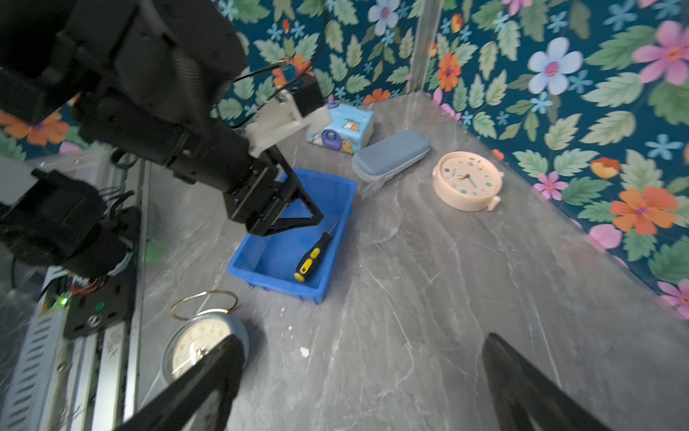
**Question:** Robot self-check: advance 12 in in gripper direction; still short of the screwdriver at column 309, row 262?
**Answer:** no

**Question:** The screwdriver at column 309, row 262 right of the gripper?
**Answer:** no

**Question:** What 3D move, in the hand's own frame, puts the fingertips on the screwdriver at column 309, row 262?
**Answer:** left by 2.7 in, then down by 5.6 in, then forward by 8.9 in

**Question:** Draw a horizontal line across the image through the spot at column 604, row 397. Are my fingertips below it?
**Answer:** no

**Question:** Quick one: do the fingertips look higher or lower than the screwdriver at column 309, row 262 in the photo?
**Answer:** lower

